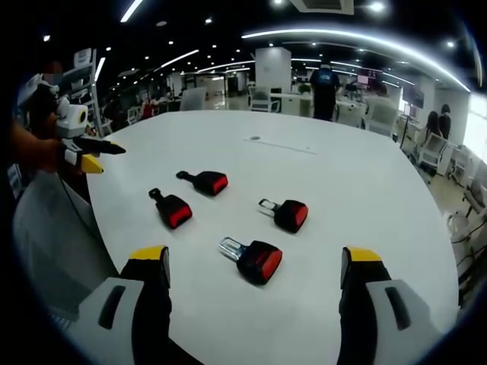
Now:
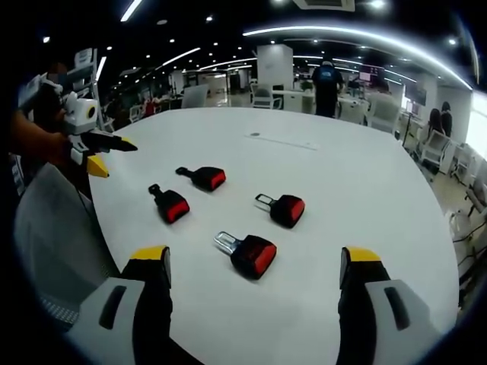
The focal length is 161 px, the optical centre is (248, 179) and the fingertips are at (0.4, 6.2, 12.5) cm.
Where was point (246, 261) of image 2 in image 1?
[252, 267]
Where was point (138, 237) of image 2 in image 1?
[139, 242]
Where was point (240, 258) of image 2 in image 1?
[246, 264]
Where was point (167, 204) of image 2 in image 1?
[169, 209]
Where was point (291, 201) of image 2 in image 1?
[295, 206]
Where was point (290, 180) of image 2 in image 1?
[291, 183]
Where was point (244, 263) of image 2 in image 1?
[250, 269]
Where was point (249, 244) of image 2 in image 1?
[255, 250]
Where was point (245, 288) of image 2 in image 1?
[250, 294]
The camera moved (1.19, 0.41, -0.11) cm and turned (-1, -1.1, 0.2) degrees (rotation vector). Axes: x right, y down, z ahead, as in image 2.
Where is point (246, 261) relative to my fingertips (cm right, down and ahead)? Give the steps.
Match in image 1: (252, 267)
Lens distortion: too large to triangulate
Estimated depth ~ 17.7 cm
Right of the camera ~ -0.3 cm
Down from the camera ~ 9.9 cm
From the fingertips = (right, down, depth) - fingertips = (-0.3, 9.9, 17.7) - (0.4, 6.2, 12.5) = (-0.7, 3.7, 5.2) cm
Would closing now pinch that exact spot? no
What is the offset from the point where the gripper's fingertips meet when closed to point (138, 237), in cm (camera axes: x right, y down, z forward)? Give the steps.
Match in image 1: (139, 242)
Lens distortion: too large to triangulate
Estimated depth ~ 23.3 cm
Right of the camera ~ -20.5 cm
Down from the camera ~ 10.9 cm
From the fingertips = (right, down, depth) - fingertips = (-20.5, 10.9, 23.3) - (0.4, 6.2, 12.5) = (-20.9, 4.7, 10.8) cm
Would closing now pinch that exact spot? no
